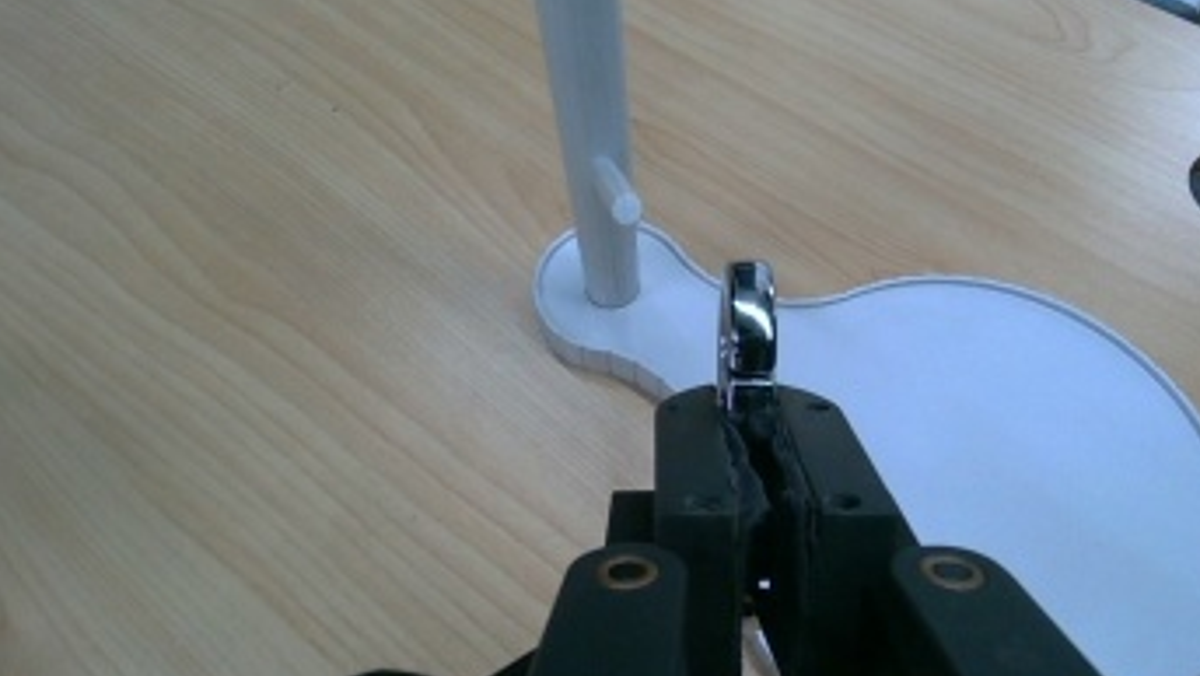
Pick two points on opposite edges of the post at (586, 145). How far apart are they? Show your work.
Actual span ≈ 1.8 cm
Edge pixels: (562, 148), (628, 142)
Span in the image = √((628 - 562)² + (148 - 142)²) = 66 px
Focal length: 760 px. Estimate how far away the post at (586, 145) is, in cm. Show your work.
Depth = focal length × actual span / span in the image = 760 × 1.8 / 66 = 20.7 cm
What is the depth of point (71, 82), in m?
0.345
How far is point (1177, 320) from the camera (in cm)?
28.7
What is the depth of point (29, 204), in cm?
31.4
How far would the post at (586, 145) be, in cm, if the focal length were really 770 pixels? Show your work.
Depth = focal length × actual span / span in the image = 770 × 1.8 / 66 = 21.0 cm
